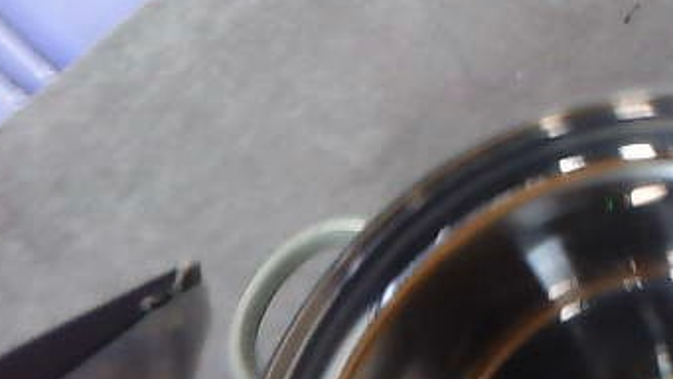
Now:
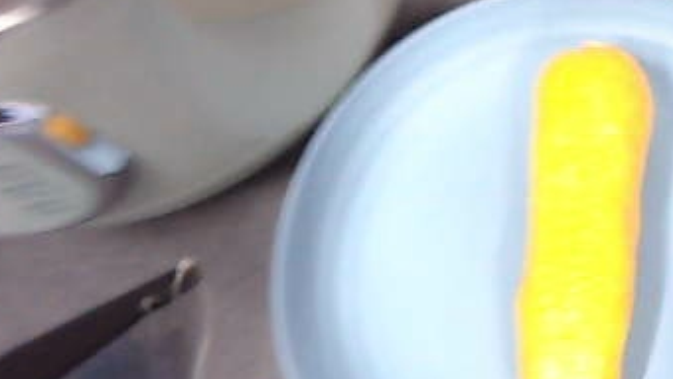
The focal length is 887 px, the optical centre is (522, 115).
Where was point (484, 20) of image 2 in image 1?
out of view
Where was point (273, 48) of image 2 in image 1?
out of view
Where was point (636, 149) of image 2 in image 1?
out of view
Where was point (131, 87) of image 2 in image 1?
out of view
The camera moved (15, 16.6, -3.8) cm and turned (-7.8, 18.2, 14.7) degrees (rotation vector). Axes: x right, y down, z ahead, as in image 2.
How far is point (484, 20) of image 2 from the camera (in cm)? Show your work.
Match in image 1: out of view, so can't triangulate
Estimated depth ≈ 33.0 cm
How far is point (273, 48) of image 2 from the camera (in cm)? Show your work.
Match in image 1: out of view, so can't triangulate
Estimated depth ≈ 28.0 cm
